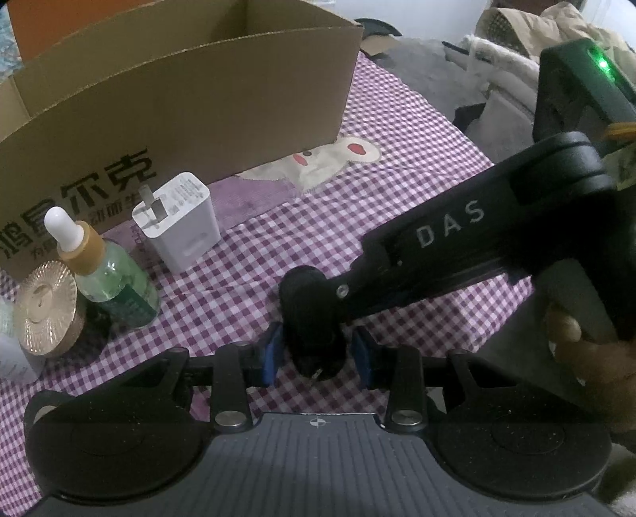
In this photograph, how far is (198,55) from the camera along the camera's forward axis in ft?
0.392

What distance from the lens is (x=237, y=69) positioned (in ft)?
0.461

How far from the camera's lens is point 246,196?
0.206m

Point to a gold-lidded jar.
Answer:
(47, 302)

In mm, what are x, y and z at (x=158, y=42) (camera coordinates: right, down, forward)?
(-181, -246, 230)

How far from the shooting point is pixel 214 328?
160 millimetres

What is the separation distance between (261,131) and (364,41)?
162.2 cm

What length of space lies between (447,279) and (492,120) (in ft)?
1.928

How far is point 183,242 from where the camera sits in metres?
0.155

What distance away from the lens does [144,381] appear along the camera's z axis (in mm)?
73

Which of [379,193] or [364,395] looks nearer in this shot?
[364,395]

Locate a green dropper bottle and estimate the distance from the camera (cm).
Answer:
(107, 274), 10.8 cm

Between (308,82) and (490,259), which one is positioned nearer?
(490,259)

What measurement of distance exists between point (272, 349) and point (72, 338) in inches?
4.34

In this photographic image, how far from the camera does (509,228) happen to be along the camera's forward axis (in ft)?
0.217

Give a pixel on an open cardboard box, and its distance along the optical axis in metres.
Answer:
(178, 119), 0.147 metres

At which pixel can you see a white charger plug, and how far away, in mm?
(178, 226), 143 mm

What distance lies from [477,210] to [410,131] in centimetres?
24.0

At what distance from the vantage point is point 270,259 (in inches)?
7.30

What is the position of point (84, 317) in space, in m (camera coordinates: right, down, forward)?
(-0.126, 0.030, 0.121)

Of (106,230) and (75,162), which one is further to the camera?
(106,230)
